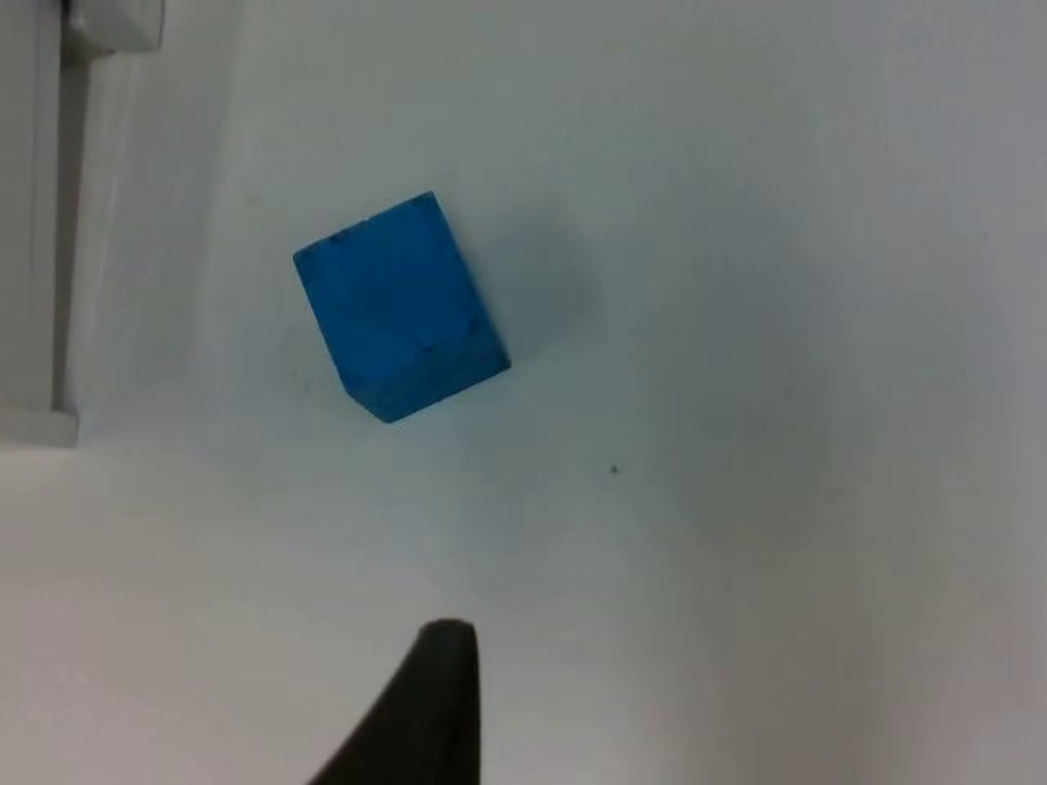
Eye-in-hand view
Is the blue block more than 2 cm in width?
Yes
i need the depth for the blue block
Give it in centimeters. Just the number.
30.1
